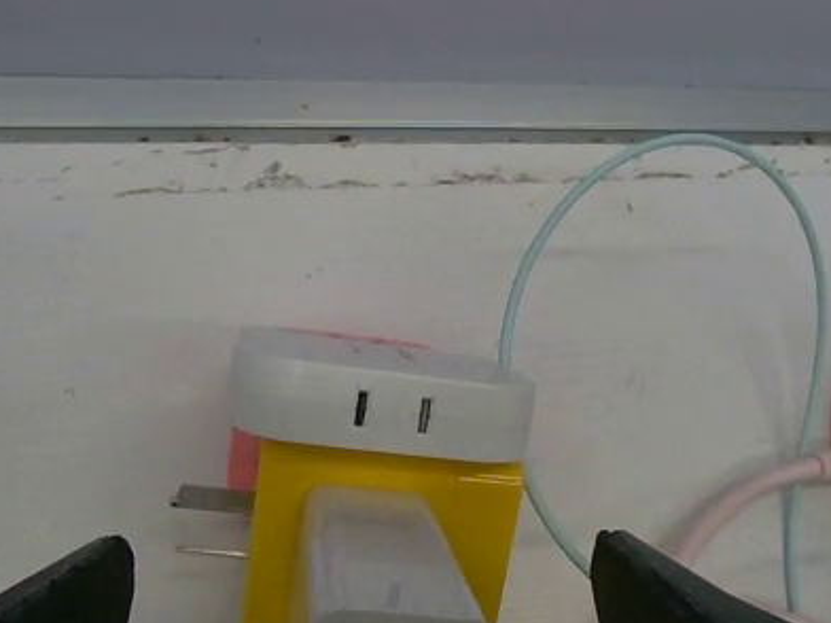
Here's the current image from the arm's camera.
### A caption banner slides in from one edge of the photo. From which edge, top or bottom, must it come to cover the yellow socket block @ column 473, row 501 before the white adapter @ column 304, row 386?
Bottom.

### If you number the objects in this photo along a horizontal line so that the yellow socket block @ column 473, row 501 gets a smaller number than the white adapter, do you start counting from the left or right?
Right.

### If the white adapter were shoved sideways into the yellow socket block @ column 473, row 501, which side of the white adapter would take the hit, right or left, as the camera sees it?
Right.

### With a gradient filter shading the upper part of the frame, which of the white adapter or the yellow socket block @ column 473, row 501 receives heavier shading?
The white adapter.

